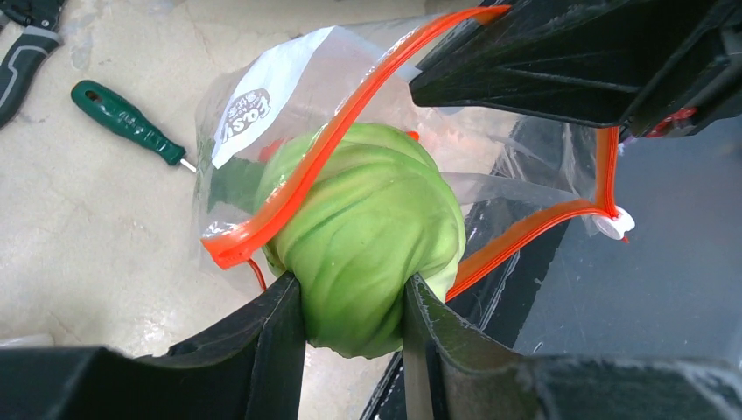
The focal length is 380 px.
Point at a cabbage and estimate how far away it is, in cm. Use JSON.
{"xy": [372, 232], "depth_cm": 11.9}
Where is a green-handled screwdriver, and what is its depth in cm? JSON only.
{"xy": [99, 101], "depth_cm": 28.2}
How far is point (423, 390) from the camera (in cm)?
7.8
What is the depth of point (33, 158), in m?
0.285
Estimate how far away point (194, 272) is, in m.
0.319
